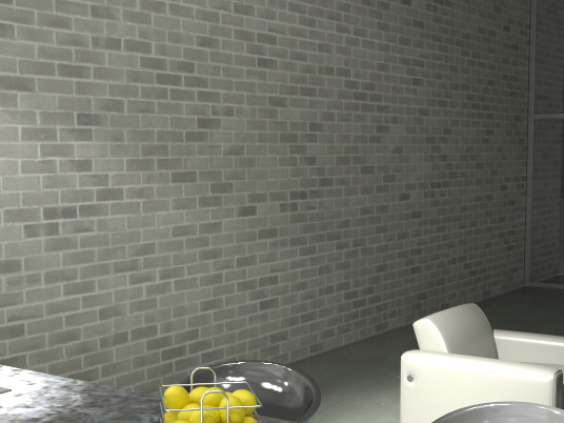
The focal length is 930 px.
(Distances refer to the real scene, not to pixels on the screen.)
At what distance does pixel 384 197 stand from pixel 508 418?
5.84 meters

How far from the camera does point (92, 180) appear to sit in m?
5.35

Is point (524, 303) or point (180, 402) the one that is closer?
point (180, 402)

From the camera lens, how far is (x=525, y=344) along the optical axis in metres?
5.45

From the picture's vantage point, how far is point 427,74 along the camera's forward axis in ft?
29.3

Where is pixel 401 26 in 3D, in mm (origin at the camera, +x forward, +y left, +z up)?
(8466, -1058, 1639)

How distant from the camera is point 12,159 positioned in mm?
4871

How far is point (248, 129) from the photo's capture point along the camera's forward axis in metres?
6.61

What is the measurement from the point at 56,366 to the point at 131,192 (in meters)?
1.15

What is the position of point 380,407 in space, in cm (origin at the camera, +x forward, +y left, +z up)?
(590, -62, -124)

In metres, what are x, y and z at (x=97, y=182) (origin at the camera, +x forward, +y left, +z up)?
(5.39, 1.07, 0.17)

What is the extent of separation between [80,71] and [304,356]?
310 cm

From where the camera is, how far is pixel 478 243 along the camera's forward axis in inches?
398

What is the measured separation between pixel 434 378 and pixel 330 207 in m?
2.84

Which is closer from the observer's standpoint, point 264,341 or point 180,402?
point 180,402

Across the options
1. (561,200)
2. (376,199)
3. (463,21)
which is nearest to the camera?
(376,199)

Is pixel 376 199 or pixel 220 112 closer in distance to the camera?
pixel 220 112

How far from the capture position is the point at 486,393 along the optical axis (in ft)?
15.6

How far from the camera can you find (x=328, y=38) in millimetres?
7458

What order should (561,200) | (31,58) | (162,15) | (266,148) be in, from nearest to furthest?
(31,58) → (162,15) → (266,148) → (561,200)

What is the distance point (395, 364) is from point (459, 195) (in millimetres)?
3002

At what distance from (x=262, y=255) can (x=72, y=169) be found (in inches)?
77.2

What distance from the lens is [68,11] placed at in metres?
5.18
